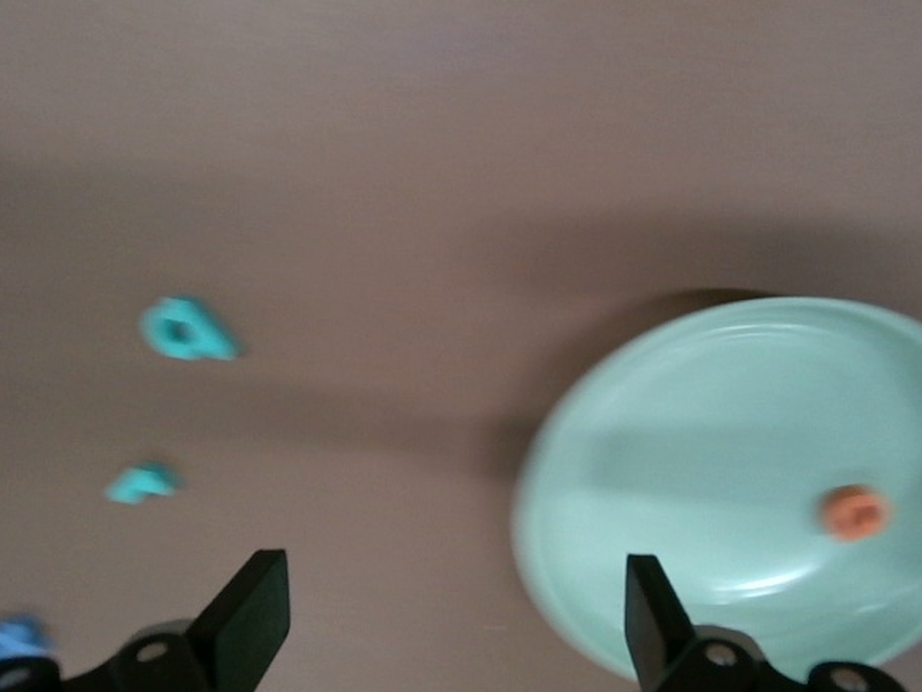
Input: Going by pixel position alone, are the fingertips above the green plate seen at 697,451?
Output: no
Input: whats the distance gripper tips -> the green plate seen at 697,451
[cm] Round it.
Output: 14
